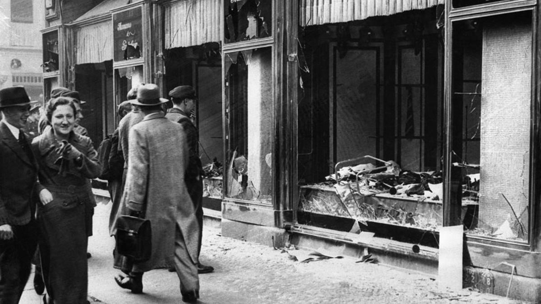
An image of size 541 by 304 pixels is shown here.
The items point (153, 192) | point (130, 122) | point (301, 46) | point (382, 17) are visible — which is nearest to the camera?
point (153, 192)

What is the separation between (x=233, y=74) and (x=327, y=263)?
3.34 m

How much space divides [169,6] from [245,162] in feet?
11.9

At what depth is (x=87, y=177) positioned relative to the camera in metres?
5.09

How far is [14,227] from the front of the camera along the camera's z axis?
4953 mm

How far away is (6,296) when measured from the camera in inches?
192

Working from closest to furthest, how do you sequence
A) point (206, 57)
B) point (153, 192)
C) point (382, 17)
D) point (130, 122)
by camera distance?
point (153, 192), point (130, 122), point (382, 17), point (206, 57)

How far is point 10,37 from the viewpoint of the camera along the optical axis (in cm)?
3170

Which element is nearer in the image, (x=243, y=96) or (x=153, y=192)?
(x=153, y=192)

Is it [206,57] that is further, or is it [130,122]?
[206,57]

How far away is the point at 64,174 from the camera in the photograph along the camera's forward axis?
198 inches

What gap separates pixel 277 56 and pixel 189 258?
138 inches

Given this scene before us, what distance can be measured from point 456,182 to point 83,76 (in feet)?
36.4

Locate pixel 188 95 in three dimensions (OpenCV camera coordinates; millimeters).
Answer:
(-878, -609, 7062)

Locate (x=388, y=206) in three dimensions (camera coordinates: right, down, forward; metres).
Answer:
(1.38, 0.63, 7.73)

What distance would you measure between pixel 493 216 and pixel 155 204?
3.15 metres

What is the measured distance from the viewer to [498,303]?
5777mm

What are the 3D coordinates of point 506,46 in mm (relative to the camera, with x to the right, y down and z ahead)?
(2172, -975, 6059)

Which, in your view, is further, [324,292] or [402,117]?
[402,117]

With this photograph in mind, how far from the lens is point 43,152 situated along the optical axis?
509 cm

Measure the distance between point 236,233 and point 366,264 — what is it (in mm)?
2427

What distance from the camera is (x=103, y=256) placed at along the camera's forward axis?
8.28 metres

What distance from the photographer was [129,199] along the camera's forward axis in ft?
19.2
